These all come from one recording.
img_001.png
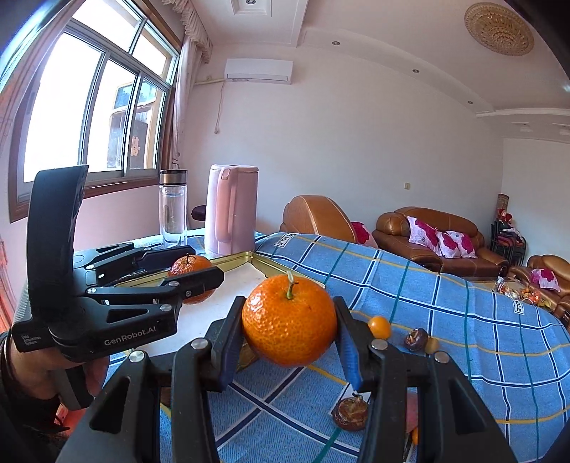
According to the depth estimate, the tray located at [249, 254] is 0.4 m from the camera.
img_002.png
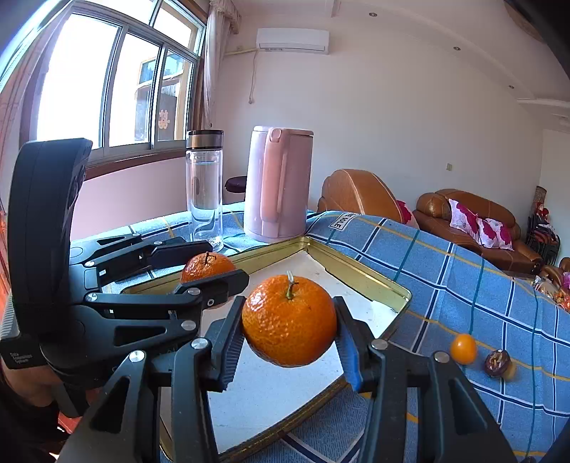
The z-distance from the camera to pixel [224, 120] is 2.2 m.
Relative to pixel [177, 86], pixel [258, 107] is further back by 0.6 m.
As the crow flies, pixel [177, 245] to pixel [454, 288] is 0.4 m.
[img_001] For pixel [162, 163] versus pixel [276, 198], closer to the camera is pixel [162, 163].
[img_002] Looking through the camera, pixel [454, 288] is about 0.3 m away.
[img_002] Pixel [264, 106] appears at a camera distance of 2.1 m.
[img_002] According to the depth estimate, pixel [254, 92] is 2.0 m from the camera.
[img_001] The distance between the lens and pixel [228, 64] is 1.8 m.
